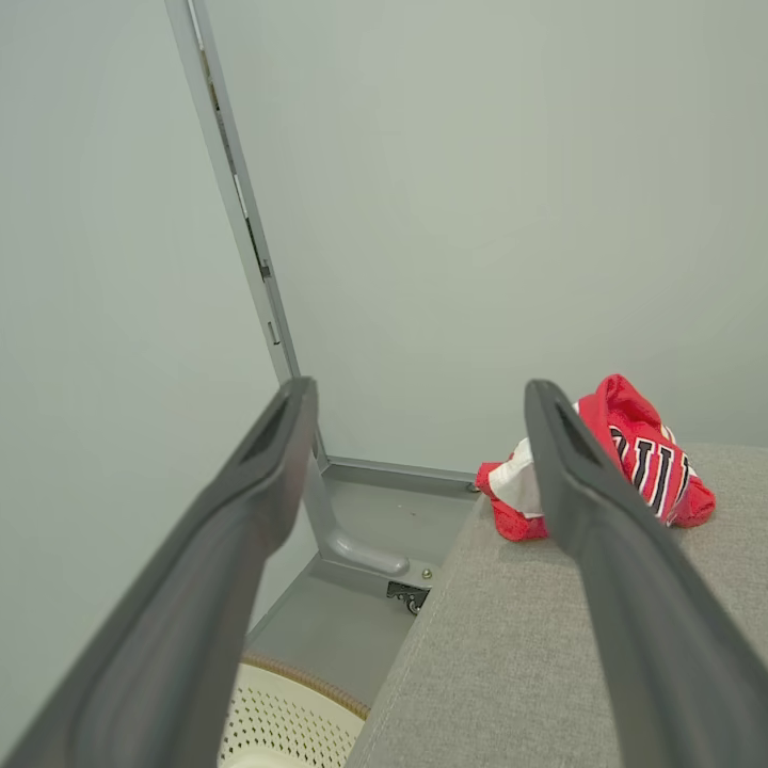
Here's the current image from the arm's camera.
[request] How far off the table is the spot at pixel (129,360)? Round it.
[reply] approx. 0.17 m
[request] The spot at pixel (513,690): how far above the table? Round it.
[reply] approx. 0.00 m
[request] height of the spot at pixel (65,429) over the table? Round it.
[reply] approx. 0.14 m
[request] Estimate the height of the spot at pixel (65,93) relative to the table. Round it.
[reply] approx. 0.42 m
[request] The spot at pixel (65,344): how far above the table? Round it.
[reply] approx. 0.21 m
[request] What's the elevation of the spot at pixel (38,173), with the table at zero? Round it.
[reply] approx. 0.36 m
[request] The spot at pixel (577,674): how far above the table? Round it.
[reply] approx. 0.00 m
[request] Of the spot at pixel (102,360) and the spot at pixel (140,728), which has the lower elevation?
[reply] the spot at pixel (102,360)
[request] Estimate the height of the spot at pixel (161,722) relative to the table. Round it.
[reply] approx. 0.24 m
